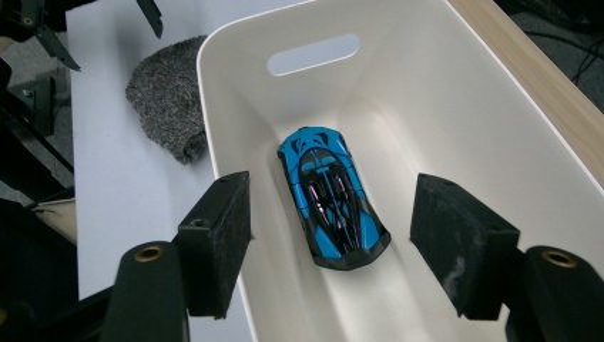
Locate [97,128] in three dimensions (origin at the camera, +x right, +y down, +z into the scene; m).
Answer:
(-0.242, -0.050, 0.365)

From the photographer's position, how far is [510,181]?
0.220 metres

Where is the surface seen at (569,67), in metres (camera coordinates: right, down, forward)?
(1.003, -0.387, 1.154)

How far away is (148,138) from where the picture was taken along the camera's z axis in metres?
0.356

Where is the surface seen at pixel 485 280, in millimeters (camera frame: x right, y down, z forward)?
(43, 25, 71)

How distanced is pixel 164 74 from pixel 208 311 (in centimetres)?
34.2

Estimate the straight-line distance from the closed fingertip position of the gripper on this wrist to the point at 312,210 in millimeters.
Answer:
167

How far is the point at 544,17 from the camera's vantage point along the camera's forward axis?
1.258 metres

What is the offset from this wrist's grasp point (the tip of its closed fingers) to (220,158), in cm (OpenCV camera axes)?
(-5.7, -1.4, 7.0)

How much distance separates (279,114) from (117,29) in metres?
0.304

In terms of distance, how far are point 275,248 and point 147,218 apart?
0.137 meters

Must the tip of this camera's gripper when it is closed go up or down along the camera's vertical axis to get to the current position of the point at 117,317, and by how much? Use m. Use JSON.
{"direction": "down", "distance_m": 0.018}

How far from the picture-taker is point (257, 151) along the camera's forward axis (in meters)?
0.323

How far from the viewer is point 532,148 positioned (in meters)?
0.193

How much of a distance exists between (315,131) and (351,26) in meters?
0.106

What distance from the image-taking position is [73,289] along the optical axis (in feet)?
1.196

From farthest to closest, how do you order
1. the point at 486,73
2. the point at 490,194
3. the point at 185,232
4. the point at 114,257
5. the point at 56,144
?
the point at 56,144
the point at 114,257
the point at 490,194
the point at 486,73
the point at 185,232

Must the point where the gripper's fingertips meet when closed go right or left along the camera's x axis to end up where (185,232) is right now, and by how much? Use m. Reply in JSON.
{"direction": "left", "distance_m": 0.035}

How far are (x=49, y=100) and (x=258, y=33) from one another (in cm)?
141.9

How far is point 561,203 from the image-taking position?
18.3cm

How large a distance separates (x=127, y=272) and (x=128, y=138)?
0.343 meters

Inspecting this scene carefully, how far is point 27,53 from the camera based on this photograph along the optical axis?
1.390 meters

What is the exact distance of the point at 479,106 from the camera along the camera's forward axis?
0.226 meters

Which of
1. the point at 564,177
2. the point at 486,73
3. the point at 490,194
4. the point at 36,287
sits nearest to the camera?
the point at 564,177

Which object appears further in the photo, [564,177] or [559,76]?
[559,76]

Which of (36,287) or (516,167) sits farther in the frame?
(36,287)
